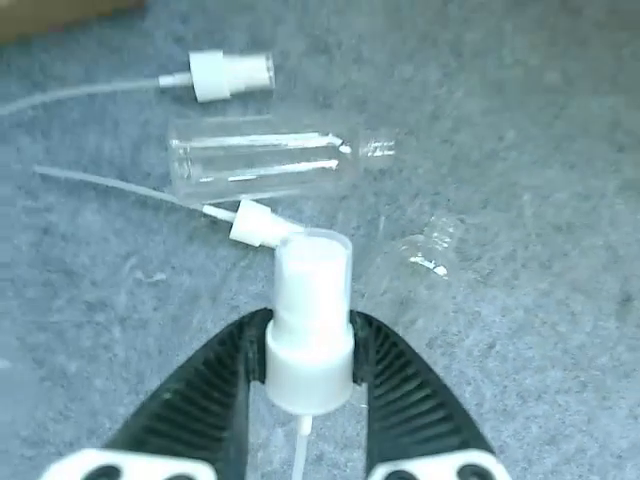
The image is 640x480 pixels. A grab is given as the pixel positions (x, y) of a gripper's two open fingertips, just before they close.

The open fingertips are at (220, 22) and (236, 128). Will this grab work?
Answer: Yes

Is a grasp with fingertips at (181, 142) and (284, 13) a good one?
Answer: No

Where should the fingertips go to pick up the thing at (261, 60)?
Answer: [[165, 82], [299, 68]]

